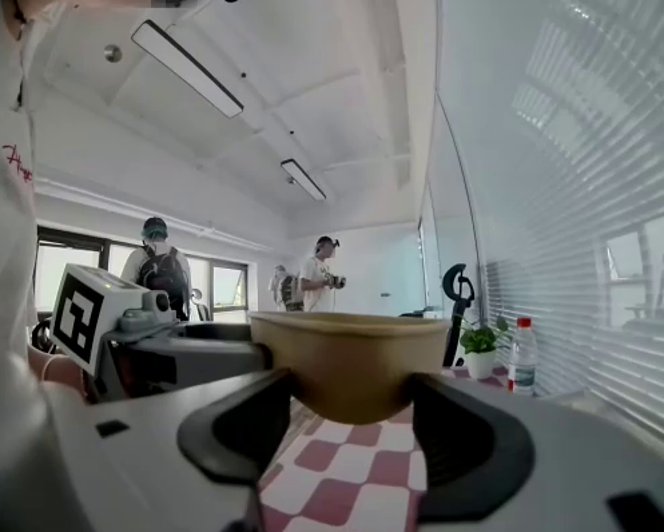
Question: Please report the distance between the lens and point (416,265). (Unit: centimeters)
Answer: 380.3

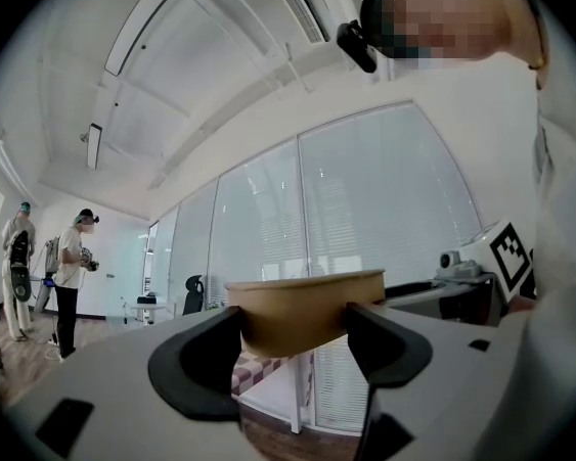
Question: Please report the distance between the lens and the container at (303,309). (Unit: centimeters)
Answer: 8.1

